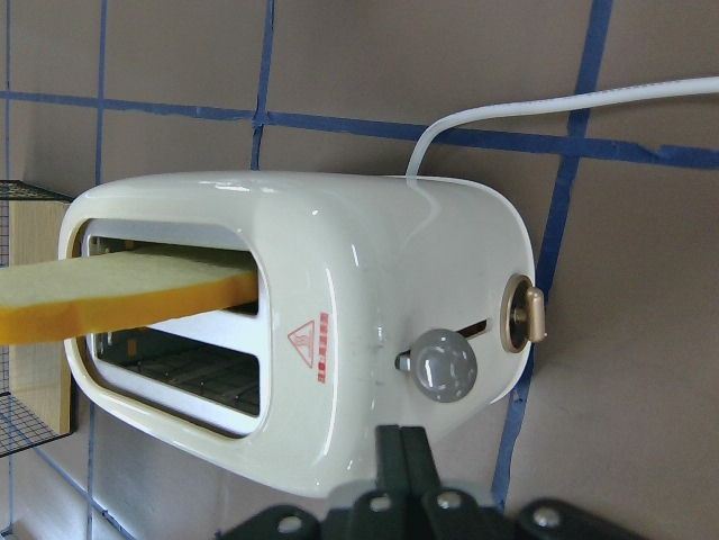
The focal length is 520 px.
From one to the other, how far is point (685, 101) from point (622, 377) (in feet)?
0.460

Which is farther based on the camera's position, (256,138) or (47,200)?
(47,200)

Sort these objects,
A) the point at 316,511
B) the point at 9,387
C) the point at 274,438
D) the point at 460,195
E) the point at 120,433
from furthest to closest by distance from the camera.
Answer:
the point at 9,387 → the point at 120,433 → the point at 316,511 → the point at 460,195 → the point at 274,438

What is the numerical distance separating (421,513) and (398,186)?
0.472 ft

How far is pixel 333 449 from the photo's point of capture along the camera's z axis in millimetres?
183

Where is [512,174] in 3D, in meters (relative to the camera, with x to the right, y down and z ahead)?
(0.084, -0.052, 0.297)

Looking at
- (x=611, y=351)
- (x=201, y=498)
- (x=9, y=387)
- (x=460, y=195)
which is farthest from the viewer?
(x=9, y=387)

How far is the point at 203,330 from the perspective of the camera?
0.736ft

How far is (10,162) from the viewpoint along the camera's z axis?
2.280 feet

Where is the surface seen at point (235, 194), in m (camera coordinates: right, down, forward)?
(-0.050, -0.028, 0.199)

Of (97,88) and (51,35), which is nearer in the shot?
(97,88)

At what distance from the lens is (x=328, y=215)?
180mm

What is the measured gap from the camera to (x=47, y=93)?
2.014 ft

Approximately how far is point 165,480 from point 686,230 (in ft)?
1.714

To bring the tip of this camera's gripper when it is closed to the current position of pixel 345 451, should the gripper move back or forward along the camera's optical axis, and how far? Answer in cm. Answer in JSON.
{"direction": "forward", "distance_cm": 2.1}

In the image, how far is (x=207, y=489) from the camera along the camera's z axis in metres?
0.497

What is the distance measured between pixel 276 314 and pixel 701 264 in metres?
0.202

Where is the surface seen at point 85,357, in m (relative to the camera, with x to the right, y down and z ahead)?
(-0.155, 0.050, 0.286)

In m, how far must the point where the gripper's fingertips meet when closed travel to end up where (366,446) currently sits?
0.022

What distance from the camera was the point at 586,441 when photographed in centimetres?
28.6

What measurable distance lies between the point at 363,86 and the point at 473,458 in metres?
0.254

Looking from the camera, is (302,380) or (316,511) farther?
(316,511)

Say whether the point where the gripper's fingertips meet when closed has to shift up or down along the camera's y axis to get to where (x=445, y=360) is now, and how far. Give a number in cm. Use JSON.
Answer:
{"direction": "up", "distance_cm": 3.0}

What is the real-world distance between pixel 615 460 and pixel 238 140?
351mm

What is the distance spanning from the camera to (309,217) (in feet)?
0.595

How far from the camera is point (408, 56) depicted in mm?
329

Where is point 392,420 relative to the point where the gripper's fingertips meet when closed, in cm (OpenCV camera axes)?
(-0.2, -0.7, 2.0)
